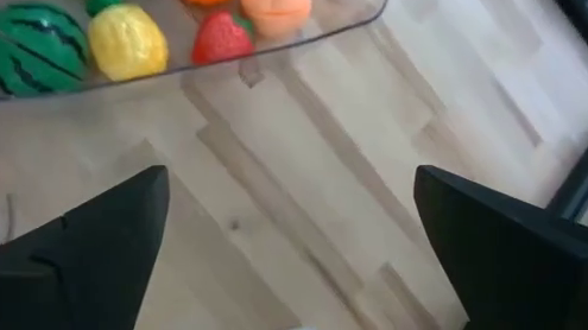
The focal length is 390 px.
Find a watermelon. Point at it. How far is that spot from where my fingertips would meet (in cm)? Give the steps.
Where the fingertips would meet: pixel (305, 183), depth ≈ 10.9 cm
Watermelon: pixel (30, 45), depth ≈ 21.5 cm
Forward = object depth − fingertip depth = 21.5 − 10.9 = 10.6 cm
Right of the fingertips ≈ -14.3 cm
Down from the fingertips ≈ -5.9 cm
Straight-line distance = √(forward² + right² + down²) = √(10.6² + (-14.3)² + (-5.9)²) = 18.8 cm
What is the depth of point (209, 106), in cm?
30.2
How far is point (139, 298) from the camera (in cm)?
8.7
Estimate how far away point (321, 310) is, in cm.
30.2
